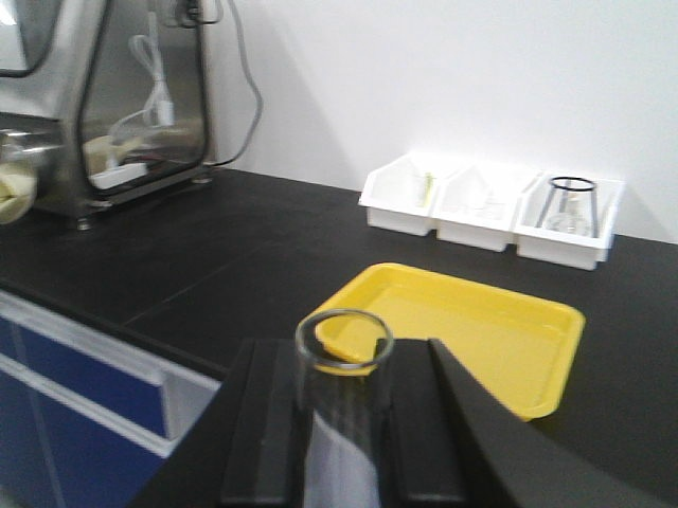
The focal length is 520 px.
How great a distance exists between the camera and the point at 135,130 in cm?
120.5

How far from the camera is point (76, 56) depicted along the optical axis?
1021 mm

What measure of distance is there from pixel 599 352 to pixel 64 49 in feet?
3.48

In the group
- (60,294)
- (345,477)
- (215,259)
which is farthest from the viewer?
(215,259)

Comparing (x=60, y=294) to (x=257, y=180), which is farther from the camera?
(x=257, y=180)

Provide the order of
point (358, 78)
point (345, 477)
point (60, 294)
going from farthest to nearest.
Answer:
point (358, 78), point (60, 294), point (345, 477)

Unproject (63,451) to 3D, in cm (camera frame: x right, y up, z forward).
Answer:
(-55.2, -42.9, 105.9)

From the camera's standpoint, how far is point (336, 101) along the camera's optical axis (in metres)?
1.32

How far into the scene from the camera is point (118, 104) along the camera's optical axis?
3.752ft

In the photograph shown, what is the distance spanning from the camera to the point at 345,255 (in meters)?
1.00

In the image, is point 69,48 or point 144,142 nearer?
point 69,48

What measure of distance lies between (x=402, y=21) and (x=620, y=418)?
2.995ft

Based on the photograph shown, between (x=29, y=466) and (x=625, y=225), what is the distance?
54.26 inches

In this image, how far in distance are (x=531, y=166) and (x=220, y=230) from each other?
26.77 inches

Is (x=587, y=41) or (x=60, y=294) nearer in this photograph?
(x=60, y=294)

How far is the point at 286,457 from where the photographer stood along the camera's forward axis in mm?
83

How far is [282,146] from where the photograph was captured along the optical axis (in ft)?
4.77

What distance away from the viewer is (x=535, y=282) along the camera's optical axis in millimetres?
896

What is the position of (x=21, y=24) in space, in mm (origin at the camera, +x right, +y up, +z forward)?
(-621, 418, 1032)

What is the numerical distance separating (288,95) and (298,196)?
0.907 feet

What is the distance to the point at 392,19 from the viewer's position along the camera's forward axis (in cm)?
117.9

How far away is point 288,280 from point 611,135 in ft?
2.27

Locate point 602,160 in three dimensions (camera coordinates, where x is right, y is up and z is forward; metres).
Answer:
(0.526, 0.156, 1.058)
